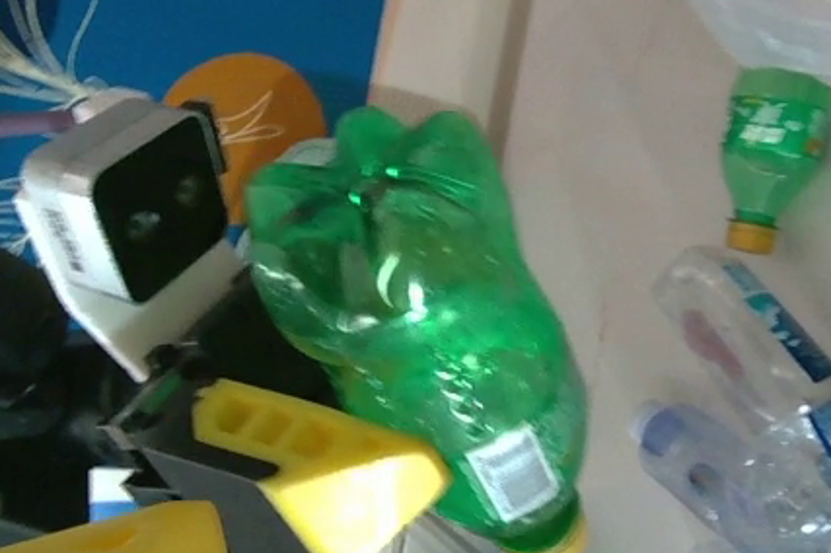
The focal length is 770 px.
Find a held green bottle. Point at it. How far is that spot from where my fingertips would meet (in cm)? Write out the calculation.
Where the fingertips would meet: pixel (530, 540), depth ≈ 9.4 cm
Held green bottle: pixel (436, 328), depth ≈ 16.7 cm
Forward = object depth − fingertip depth = 16.7 − 9.4 = 7.3 cm
Right of the fingertips ≈ -1.9 cm
Down from the fingertips ≈ -2.0 cm
Straight-line distance = √(forward² + right² + down²) = √(7.3² + (-1.9)² + (-2.0)²) = 7.8 cm
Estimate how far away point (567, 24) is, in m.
0.731
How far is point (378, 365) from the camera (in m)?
0.170
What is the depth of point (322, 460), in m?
0.174
